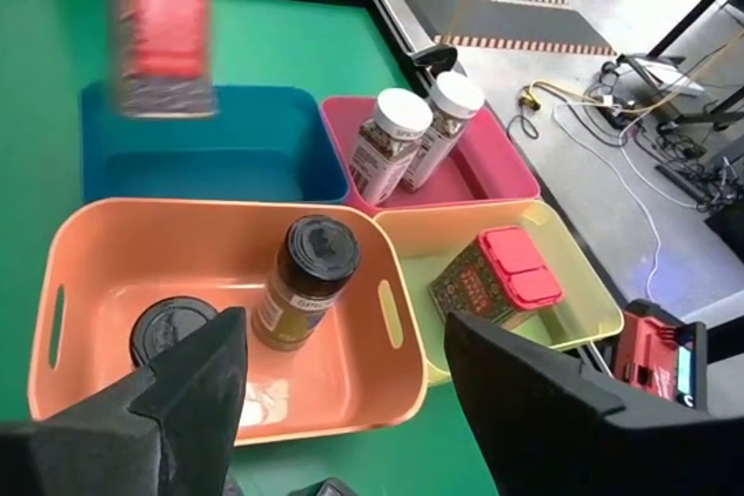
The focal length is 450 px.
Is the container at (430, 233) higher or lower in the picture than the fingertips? higher
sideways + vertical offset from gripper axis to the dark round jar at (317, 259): 0.2in left; 1.4in down
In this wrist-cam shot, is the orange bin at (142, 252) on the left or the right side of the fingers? left
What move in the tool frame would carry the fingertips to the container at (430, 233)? 3.6in right; 2.5in down; 10.2in forward
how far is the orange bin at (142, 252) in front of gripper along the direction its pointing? 7.4in
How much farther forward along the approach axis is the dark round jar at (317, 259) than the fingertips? 5.3in
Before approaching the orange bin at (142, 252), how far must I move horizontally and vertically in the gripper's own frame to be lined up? 4.8in left; 2.1in down
